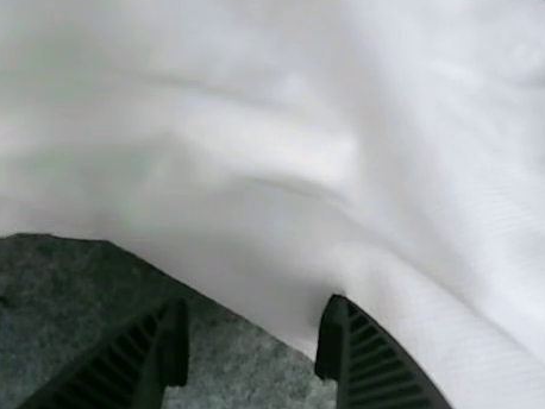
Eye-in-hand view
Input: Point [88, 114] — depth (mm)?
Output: 152 millimeters, roughly.
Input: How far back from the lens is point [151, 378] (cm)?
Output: 10.6 centimeters from the camera.
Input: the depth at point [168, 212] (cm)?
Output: Somewhere near 15.0 centimeters.
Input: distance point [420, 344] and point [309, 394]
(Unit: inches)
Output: Best guess: 1.4 inches.
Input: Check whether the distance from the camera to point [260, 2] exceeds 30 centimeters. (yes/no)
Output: no
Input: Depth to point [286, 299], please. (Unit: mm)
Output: Point [286, 299] sits about 152 millimeters away.
